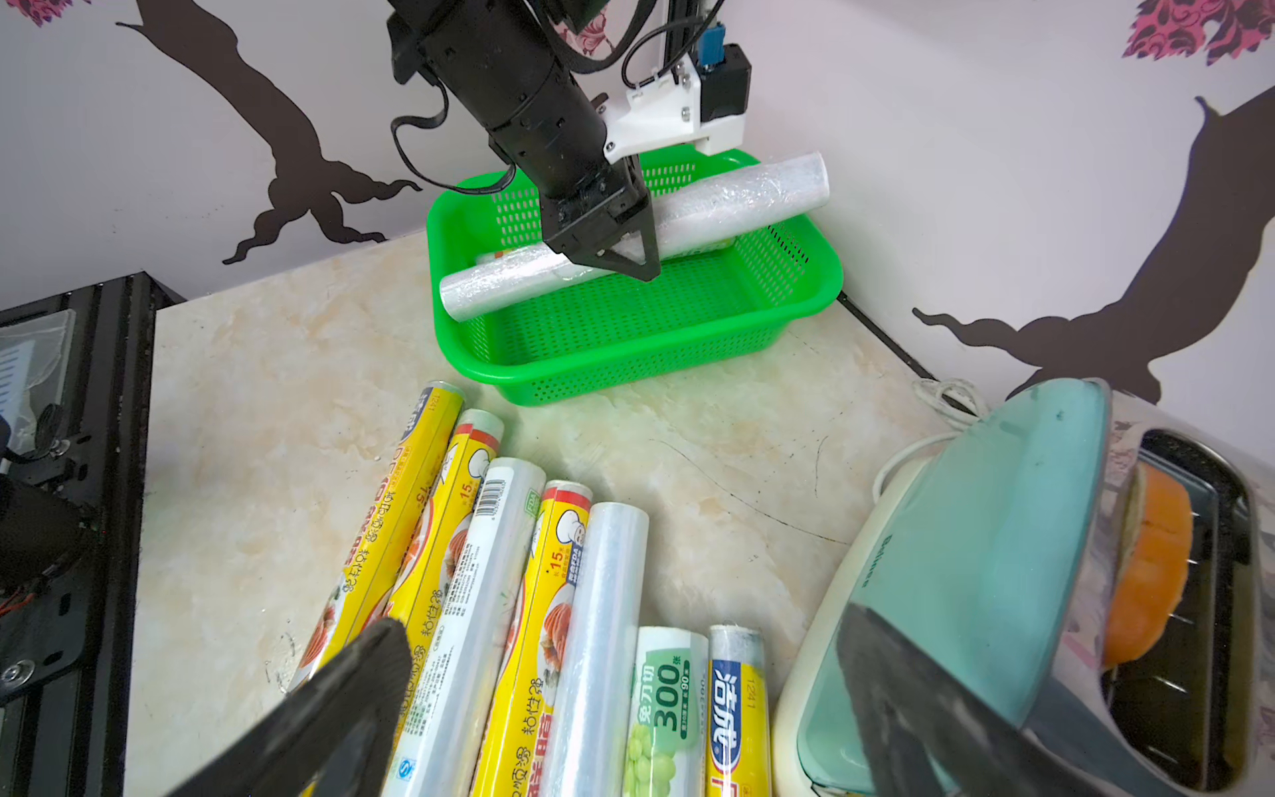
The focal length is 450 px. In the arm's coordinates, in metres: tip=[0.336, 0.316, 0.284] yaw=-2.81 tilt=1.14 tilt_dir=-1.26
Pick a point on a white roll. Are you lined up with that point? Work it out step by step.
White roll: at (591, 715)
Going straight down, the gripper lands at: (602, 719)
Error right in the picture ≈ -0.007 m
Error up in the picture ≈ 0.002 m
Picture right, in the arm's axes = (cos(yaw), sin(yaw)) = (cos(-2.81), sin(-2.81)) = (-0.946, -0.326)
Picture up, in the arm's axes = (-sin(yaw), cos(yaw)) = (0.326, -0.946)
Move = error right × picture right + error up × picture up = -0.007 × (-0.946, -0.326) + 0.002 × (0.326, -0.946) = (0.007, 0.000) m
Target = tip + move = (0.336, 0.316) + (0.007, 0.000) = (0.343, 0.316) m
Distance to move = √(0.007² + 0.000²) = 0.007 m
Lined up (within 0.02 m)? 0.007 < 0.02, so yes
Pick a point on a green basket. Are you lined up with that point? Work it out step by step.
Green basket: at (560, 363)
Going straight down, the gripper lands at: (602, 719)
Error right in the picture ≈ -0.045 m
Error up in the picture ≈ 0.220 m
Picture right, in the arm's axes = (cos(yaw), sin(yaw)) = (cos(-2.81), sin(-2.81)) = (-0.946, -0.326)
Picture up, in the arm's axes = (-sin(yaw), cos(yaw)) = (0.326, -0.946)
Move = error right × picture right + error up × picture up = -0.045 × (-0.946, -0.326) + 0.220 × (0.326, -0.946) = (0.114, -0.193) m
Target = tip + move = (0.336, 0.316) + (0.114, -0.193) = (0.450, 0.123) m
Distance to move = √(0.114² + (-0.193)²) = 0.224 m
Lined up (within 0.02 m)? 0.224 ≥ 0.02, so no
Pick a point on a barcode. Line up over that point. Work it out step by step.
Barcode: at (493, 488)
Going straight down, the gripper lands at: (602, 719)
Error right in the picture ≈ -0.090 m
Error up in the picture ≈ 0.136 m
Picture right, in the arm's axes = (cos(yaw), sin(yaw)) = (cos(-2.81), sin(-2.81)) = (-0.946, -0.326)
Picture up, in the arm's axes = (-sin(yaw), cos(yaw)) = (0.326, -0.946)
Move = error right × picture right + error up × picture up = -0.090 × (-0.946, -0.326) + 0.136 × (0.326, -0.946) = (0.129, -0.099) m
Target = tip + move = (0.336, 0.316) + (0.129, -0.099) = (0.465, 0.217) m
Distance to move = √(0.129² + (-0.099)²) = 0.163 m
Lined up to begin with (within 0.02 m)? 0.163 ≥ 0.02, so no
